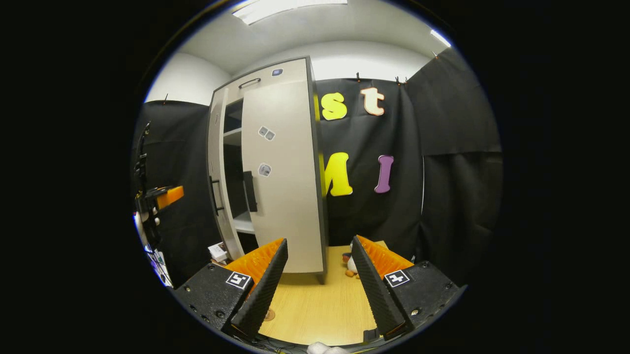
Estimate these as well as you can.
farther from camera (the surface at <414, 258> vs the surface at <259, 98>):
surface at <414, 258>
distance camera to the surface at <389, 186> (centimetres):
101.0
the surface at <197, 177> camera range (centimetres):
104.6
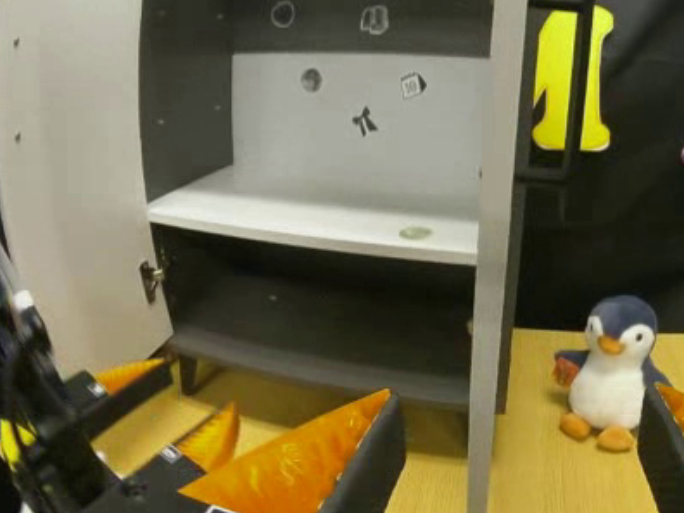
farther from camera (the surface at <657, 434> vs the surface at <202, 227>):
surface at <202, 227>
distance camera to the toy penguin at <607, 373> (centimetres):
61.1
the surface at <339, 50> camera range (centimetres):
67.5
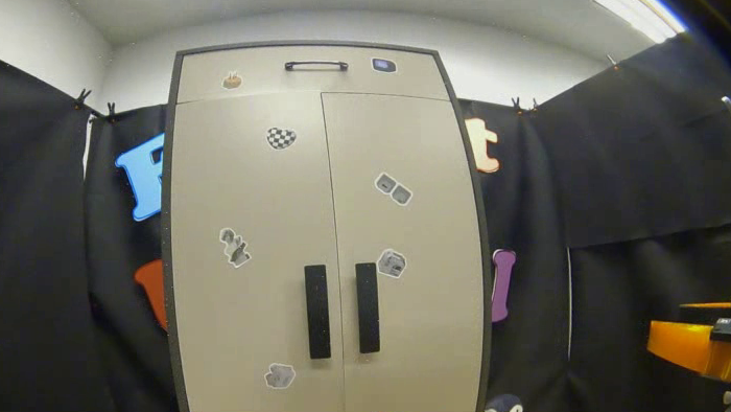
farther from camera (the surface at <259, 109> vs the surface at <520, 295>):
surface at <520, 295>
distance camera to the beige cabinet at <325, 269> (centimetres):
45.4
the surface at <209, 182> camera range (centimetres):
45.3
